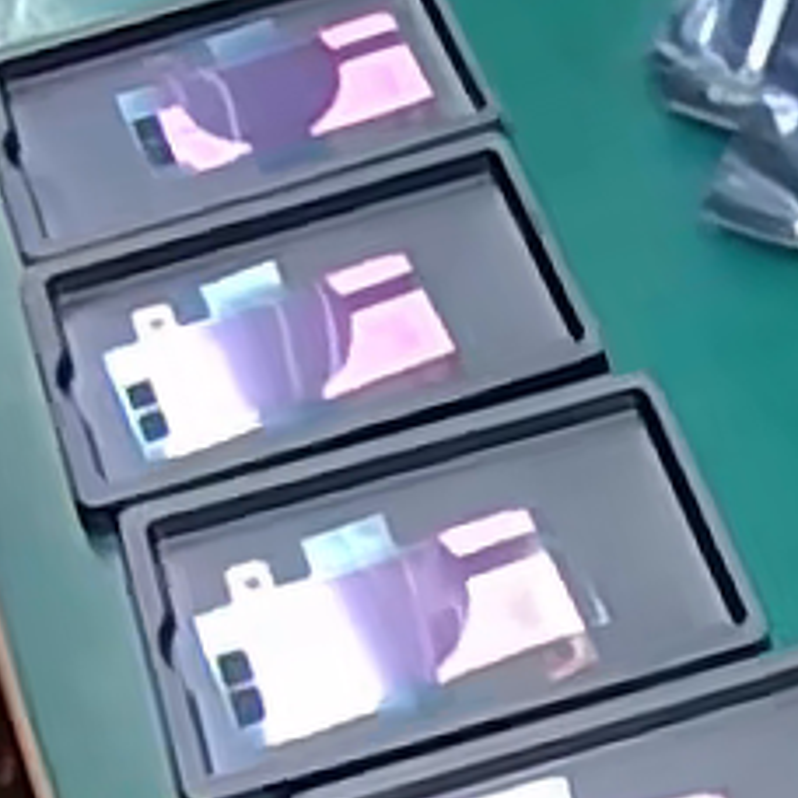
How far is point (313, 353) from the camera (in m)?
0.584
